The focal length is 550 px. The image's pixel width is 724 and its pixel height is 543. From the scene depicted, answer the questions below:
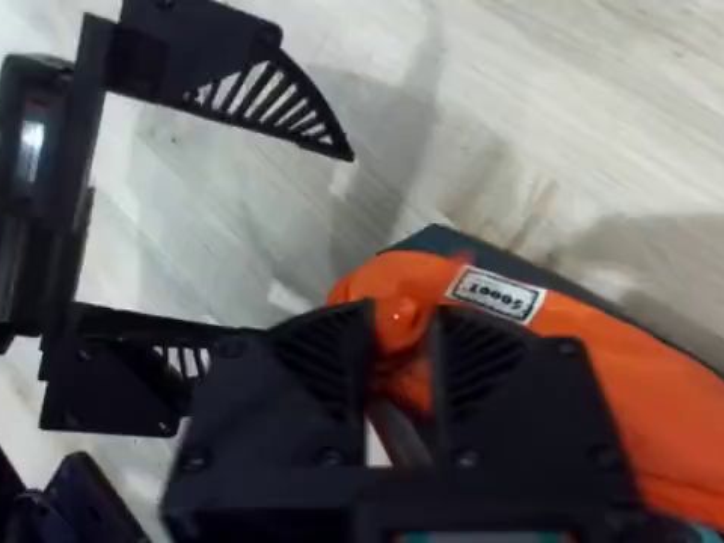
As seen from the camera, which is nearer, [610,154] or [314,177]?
[610,154]

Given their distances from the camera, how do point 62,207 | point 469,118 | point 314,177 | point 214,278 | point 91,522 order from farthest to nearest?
point 91,522 → point 214,278 → point 314,177 → point 469,118 → point 62,207

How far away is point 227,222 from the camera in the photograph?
13.47 inches

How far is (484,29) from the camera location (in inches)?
10.52

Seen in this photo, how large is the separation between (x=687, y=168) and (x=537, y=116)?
0.069 meters

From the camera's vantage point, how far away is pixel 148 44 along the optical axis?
193mm

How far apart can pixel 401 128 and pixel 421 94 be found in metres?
0.020

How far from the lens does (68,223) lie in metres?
0.192

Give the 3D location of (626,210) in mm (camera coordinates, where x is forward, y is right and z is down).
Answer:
(237, 117, -27)

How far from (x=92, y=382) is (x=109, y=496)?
7.76 inches

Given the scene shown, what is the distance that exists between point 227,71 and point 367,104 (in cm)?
10.9

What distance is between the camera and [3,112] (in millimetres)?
177

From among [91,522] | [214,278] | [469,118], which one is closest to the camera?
[469,118]

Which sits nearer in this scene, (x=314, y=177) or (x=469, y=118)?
(x=469, y=118)

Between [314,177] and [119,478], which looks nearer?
[314,177]

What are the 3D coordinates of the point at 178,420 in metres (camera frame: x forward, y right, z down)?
(0.246, -0.079, 0.065)

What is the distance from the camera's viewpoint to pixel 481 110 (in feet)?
0.878

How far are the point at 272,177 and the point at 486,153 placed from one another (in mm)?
128

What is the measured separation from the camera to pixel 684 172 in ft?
0.744

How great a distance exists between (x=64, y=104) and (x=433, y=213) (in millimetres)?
166

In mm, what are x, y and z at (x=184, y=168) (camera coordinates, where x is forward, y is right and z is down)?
(358, -112, -66)

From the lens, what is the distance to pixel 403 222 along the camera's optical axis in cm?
28.8

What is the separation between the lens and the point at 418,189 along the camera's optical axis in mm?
284
